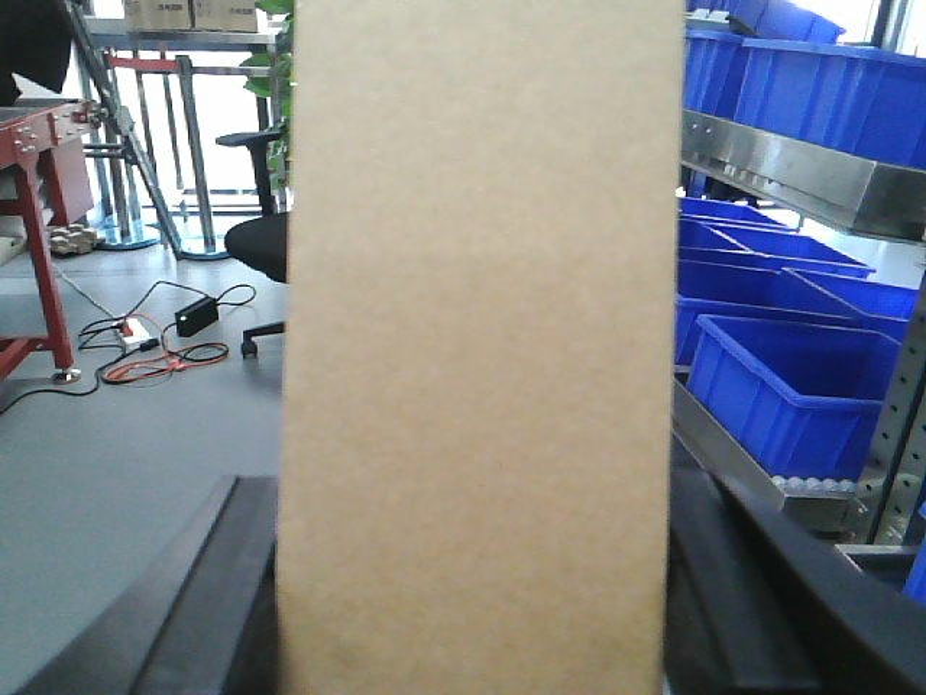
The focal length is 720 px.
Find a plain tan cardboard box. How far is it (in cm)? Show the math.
Location: (478, 333)
Endpoints: (285, 340), (670, 353)
Span in the image = √((670 - 285)² + (353 - 340)²) = 385 px
Real span ≈ 4.5 cm
Distance from the camera = focal length · real span / span in the image = 720 · 4.5 / 385 = 8.4 cm
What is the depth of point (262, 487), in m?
0.099
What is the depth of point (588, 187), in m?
0.083
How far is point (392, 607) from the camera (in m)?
0.083
